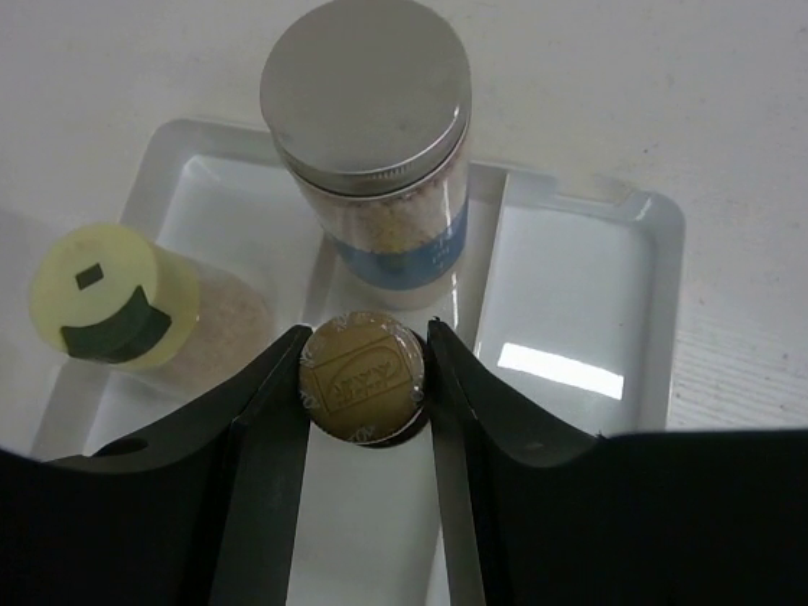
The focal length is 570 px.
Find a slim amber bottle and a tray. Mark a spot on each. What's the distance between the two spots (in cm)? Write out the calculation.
Slim amber bottle: pixel (361, 375), depth: about 11.6 cm
Tray: pixel (560, 368), depth: about 27.0 cm
Difference in the image plane: about 9.1 cm
Depth difference = 27.0 - 11.6 = 15.4 cm
Distance = sqrt(difference in the image plane^2 + depth difference^2) = sqrt(9.1^2 + 15.4^2) = 17.9 cm
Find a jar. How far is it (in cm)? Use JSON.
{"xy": [365, 87], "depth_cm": 15.2}
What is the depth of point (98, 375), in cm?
28.5
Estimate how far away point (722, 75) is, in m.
0.306
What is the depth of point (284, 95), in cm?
15.4
